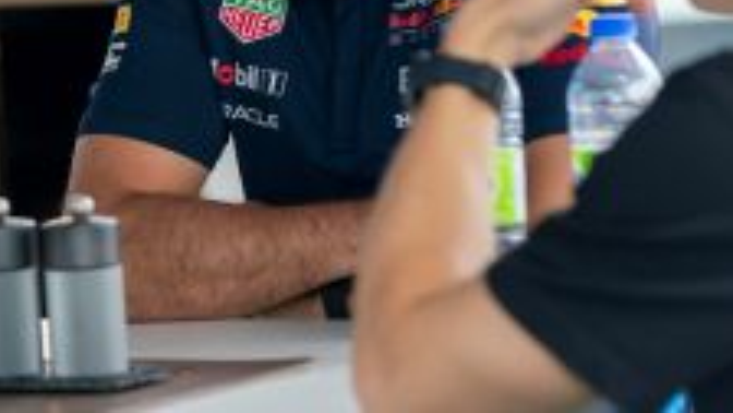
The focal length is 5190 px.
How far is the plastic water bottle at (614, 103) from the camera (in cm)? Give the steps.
Edge pixels: (634, 12), (578, 179)
True size ≈ 16.3 cm
Size in pixels = √((634 − 578)² + (179 − 12)²) = 176 px
Depth = focal length × true size ÷ size in pixels = 5190 × 16.3 ÷ 176 = 480.7 cm
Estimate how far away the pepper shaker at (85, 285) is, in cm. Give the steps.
Edge pixels: (78, 193), (89, 377)
True size ≈ 14.5 cm
Size in pixels = √((89 − 78)² + (377 − 193)²) = 184 px
Depth = focal length × true size ÷ size in pixels = 5190 × 14.5 ÷ 184 = 409.0 cm
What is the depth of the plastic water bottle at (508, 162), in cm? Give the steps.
Edge pixels: (510, 73), (509, 248)
True size ≈ 15.0 cm
Size in pixels = √((510 − 509)² + (248 − 73)²) = 175 px
Depth = focal length × true size ÷ size in pixels = 5190 × 15.0 ÷ 175 = 444.9 cm
